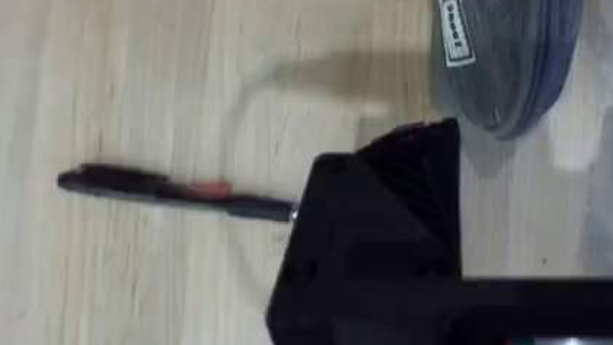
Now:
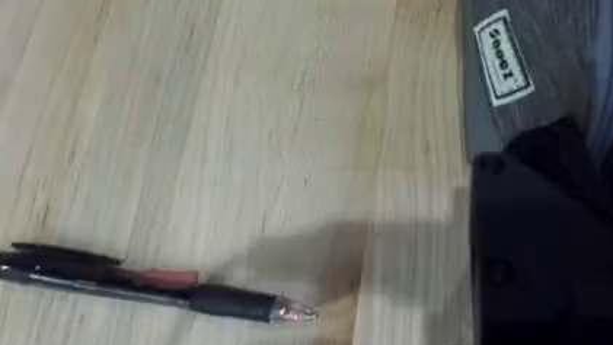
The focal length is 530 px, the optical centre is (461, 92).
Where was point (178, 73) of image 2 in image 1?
[190, 19]
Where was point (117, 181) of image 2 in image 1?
[153, 112]
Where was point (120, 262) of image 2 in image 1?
[167, 178]
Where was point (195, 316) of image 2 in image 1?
[232, 216]
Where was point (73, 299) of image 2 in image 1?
[136, 205]
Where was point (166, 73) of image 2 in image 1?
[180, 19]
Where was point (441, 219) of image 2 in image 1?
hidden
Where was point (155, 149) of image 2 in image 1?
[180, 86]
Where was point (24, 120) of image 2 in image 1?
[65, 60]
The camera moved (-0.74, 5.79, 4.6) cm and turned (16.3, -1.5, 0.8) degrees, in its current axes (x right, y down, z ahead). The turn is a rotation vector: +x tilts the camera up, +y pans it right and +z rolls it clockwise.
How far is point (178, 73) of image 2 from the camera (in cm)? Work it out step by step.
Same point in image 1: (190, 19)
Lens distortion: small
Without the rotation = (190, 19) rotated by (-16.3, 1.5, -0.8) degrees = (207, 174)
Disparity in y = 174 - 73 = 101 px
Pixels from centre = 174 - 92 = 82 px
Depth = (focal length * move down - pixels from centre * move ahead) / disparity = (530 * 5.79 - 82 * 4.6) / 101 = (3068.7 - 377.2) / 101 = 2691.5 / 101 = 26.6 cm
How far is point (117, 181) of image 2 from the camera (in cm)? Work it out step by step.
Same point in image 1: (153, 112)
Lens distortion: small
Without the rotation = (153, 112) rotated by (-16.3, 1.5, -0.8) degrees = (157, 272)
Disparity in y = 272 - 181 = 91 px
Pixels from centre = 272 - 92 = 180 px
Depth = (focal length * move down - pixels from centre * move ahead) / disparity = (530 * 5.79 - 180 * 4.6) / 91 = (3068.7 - 828) / 91 = 2240.7 / 91 = 24.6 cm
